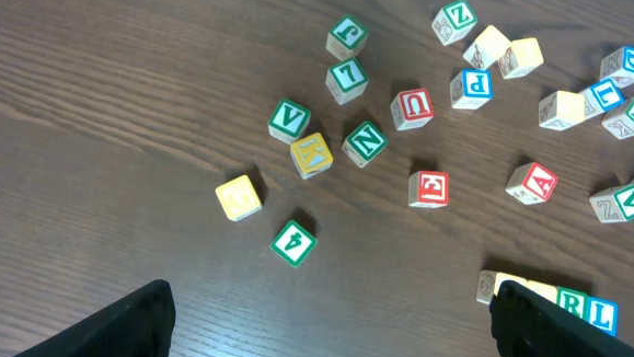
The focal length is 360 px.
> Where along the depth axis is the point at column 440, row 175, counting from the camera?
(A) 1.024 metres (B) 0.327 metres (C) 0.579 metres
(B)
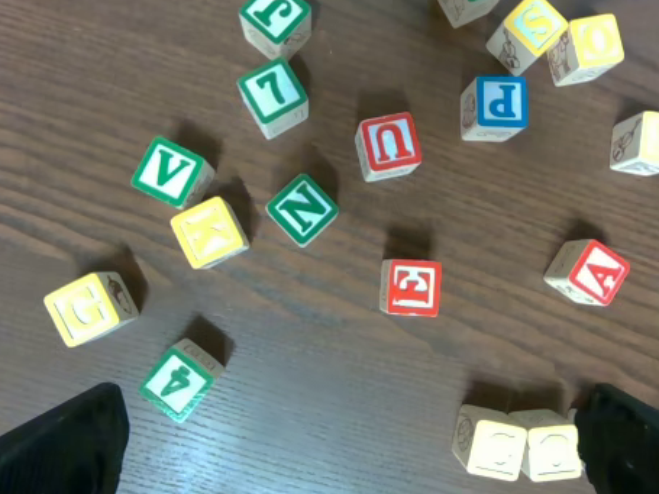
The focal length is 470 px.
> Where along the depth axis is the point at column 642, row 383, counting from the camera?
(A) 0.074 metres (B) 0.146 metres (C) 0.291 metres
(C)
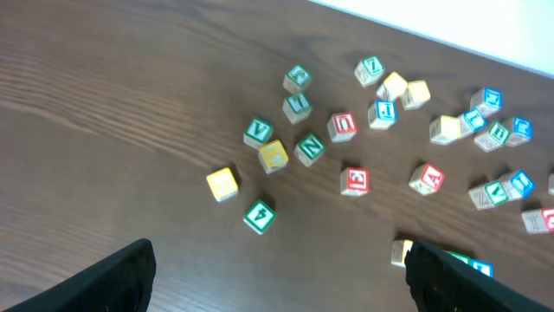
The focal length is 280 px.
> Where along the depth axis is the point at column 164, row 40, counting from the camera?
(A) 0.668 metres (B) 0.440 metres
(B)
